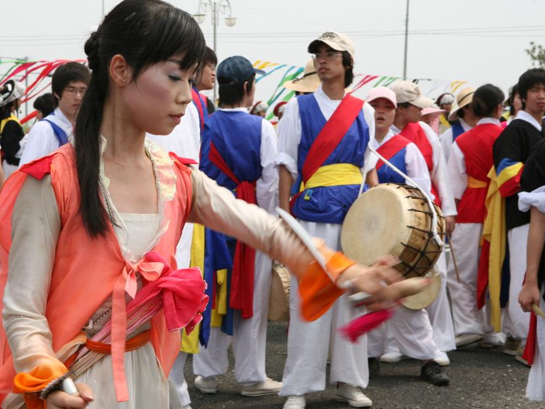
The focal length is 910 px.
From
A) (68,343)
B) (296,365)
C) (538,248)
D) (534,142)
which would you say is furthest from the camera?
(534,142)

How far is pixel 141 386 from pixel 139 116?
26.2 inches

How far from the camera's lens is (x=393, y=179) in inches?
251

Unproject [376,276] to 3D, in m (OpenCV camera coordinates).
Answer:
(0.23, 0.16, 2.05)

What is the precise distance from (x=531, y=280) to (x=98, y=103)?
272cm

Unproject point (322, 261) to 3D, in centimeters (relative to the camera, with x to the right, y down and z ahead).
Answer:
(12, 13, 213)

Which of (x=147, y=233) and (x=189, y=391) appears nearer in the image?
(x=147, y=233)

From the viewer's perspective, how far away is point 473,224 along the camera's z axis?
24.1 feet

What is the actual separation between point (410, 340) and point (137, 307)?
4349mm

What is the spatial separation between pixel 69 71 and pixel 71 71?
0.01 meters

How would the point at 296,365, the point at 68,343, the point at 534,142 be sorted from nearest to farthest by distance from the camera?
1. the point at 68,343
2. the point at 296,365
3. the point at 534,142

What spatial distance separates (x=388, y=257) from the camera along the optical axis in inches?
80.5

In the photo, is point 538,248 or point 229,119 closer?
point 538,248

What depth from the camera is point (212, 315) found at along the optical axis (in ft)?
19.1

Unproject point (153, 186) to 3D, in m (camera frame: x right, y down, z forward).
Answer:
(-0.30, -0.04, 2.31)

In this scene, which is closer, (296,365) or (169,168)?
(169,168)

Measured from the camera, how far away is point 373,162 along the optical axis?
5.71 meters

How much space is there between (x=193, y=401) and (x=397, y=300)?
3.81 meters

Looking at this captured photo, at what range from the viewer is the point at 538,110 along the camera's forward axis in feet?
21.5

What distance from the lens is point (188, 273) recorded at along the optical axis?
2.23 meters

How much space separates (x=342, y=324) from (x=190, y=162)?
3185mm

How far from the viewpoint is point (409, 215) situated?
4.67m

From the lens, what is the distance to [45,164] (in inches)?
83.0
